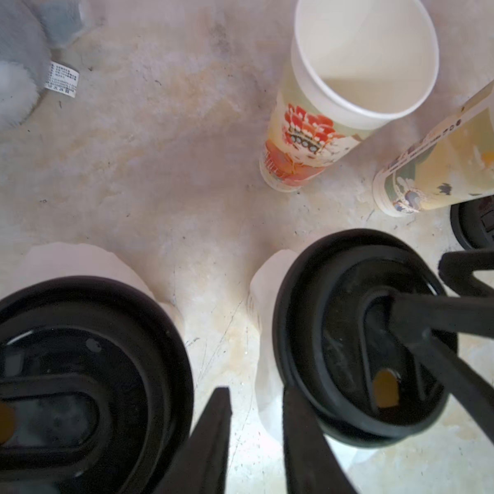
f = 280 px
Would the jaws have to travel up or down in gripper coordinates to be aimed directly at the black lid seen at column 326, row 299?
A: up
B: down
A
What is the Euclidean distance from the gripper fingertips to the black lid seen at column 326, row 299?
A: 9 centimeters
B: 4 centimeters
B
